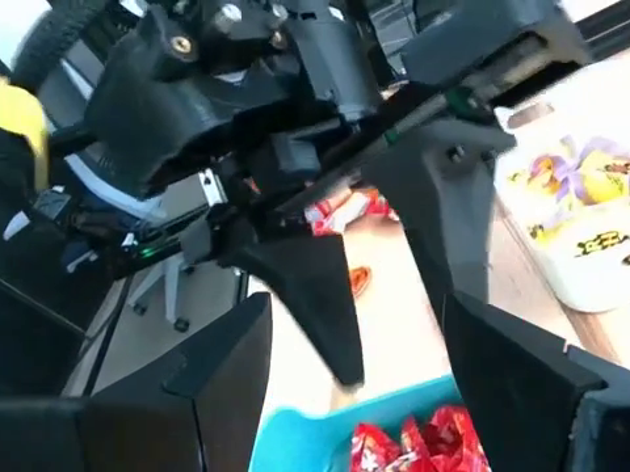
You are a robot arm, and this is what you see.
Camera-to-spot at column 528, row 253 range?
around 15.0 inches
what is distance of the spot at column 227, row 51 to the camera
around 4.7 inches
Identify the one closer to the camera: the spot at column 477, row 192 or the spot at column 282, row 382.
the spot at column 477, row 192
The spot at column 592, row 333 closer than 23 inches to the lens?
yep
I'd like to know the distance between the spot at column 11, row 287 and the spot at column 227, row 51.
around 86.5 inches
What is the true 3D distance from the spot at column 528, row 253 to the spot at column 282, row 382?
around 10.3 inches
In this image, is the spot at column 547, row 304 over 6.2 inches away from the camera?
yep
